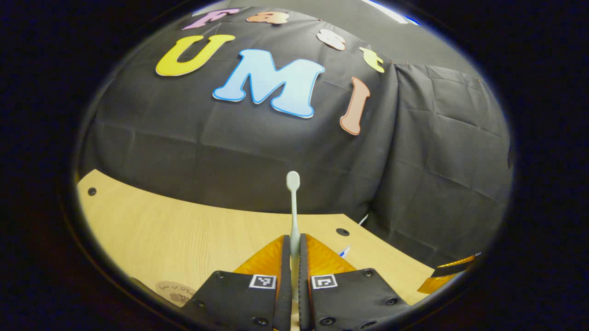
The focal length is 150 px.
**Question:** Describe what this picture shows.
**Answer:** A fisheye view shows a gripper holding a pale toothbrush-like object above a light wooden table, with colourful letters on a black cloth behind it.

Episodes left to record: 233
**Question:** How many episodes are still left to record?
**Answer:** There are 233 episodes left to record.

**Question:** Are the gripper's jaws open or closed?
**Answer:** Closed on an object

**Question:** Which one is closer up, the spot at pixel (231, 248) or the pale toothbrush at pixel (293, 181)?
**Answer:** The pale toothbrush at pixel (293, 181)

**Question:** What's the camera depth reading for the spot at pixel (210, 237)? No need to be exact. Say it as you would aloud.
**Answer:** Thirty centimetres

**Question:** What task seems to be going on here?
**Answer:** The gripper seems to be holding up a pale toothbrush.

